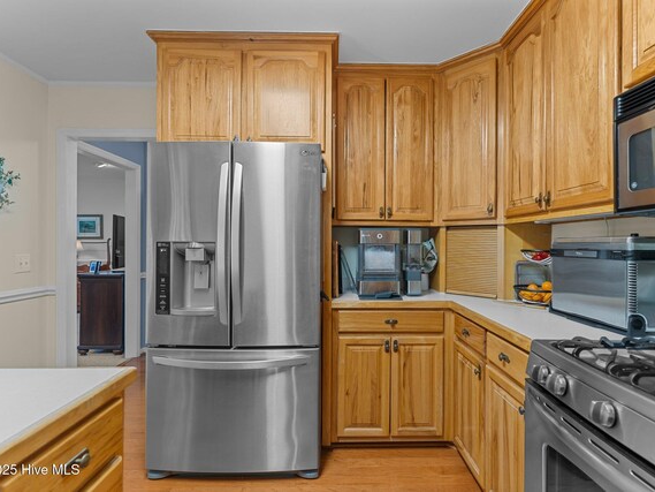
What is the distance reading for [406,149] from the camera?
2.82 metres

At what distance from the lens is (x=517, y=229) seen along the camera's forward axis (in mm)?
2532

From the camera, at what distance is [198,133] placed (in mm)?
2458

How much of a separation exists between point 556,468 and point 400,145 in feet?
6.81

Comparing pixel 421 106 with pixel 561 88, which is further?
pixel 421 106

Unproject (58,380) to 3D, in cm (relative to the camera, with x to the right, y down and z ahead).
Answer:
(-63, 32, 103)

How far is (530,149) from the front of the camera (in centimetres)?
213

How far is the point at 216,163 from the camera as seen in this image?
2190 mm

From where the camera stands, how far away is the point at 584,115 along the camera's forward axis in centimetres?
164

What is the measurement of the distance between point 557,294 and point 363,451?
57.4 inches

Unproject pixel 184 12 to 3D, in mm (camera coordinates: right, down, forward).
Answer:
(-719, -1181, 2200)

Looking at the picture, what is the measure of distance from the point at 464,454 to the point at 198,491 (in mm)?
1394

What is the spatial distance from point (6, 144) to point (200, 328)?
195 centimetres

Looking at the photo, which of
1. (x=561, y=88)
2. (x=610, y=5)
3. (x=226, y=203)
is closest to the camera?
(x=610, y=5)

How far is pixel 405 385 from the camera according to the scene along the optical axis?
2524mm

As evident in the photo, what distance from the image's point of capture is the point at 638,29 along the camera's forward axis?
1.35 meters

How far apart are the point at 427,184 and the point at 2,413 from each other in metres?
2.49

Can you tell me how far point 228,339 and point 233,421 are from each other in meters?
0.42

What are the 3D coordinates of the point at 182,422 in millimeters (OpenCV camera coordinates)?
(-739, 901, 2226)

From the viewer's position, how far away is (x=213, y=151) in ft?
7.19

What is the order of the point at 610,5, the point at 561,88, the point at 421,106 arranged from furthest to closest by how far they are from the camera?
the point at 421,106
the point at 561,88
the point at 610,5

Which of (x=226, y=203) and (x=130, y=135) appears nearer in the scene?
(x=226, y=203)

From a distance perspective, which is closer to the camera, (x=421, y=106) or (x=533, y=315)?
(x=533, y=315)
